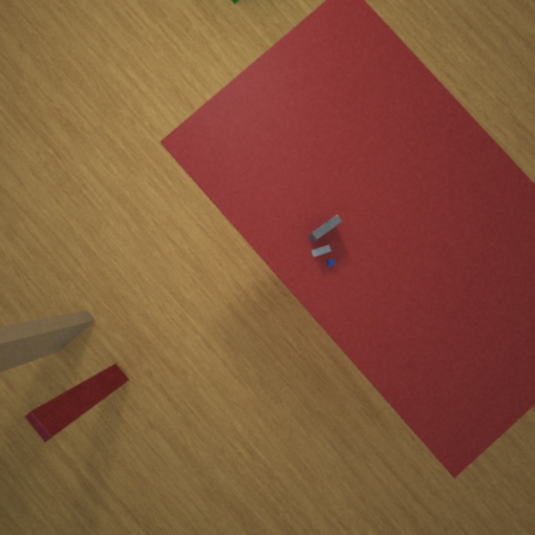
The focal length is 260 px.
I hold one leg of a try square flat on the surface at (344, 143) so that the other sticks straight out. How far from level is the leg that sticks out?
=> 90 deg
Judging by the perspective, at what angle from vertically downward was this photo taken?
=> 2 deg
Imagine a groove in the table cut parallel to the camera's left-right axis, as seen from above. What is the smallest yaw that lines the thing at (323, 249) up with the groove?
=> 19 deg
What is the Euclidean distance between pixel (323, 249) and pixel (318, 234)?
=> 0.09 m
